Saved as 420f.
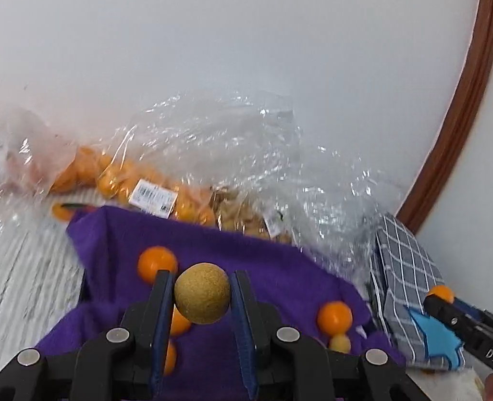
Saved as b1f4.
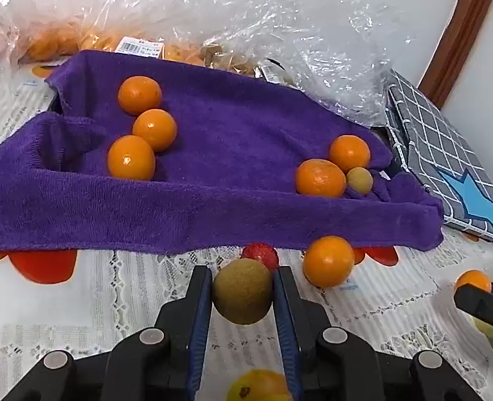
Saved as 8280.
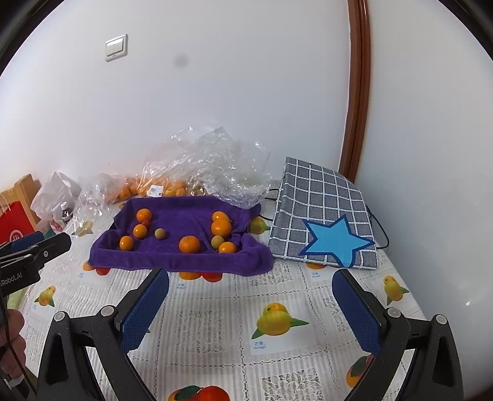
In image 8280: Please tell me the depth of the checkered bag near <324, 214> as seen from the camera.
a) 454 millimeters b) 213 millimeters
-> a) 454 millimeters
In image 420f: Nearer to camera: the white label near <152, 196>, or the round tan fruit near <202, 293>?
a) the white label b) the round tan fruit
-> b) the round tan fruit
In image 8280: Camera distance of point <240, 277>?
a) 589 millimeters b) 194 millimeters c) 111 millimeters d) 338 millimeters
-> d) 338 millimeters
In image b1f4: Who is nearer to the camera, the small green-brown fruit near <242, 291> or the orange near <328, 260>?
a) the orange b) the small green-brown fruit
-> b) the small green-brown fruit
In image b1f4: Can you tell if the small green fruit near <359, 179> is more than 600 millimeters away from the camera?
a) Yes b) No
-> b) No
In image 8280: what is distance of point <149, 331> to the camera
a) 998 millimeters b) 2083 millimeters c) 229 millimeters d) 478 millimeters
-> c) 229 millimeters
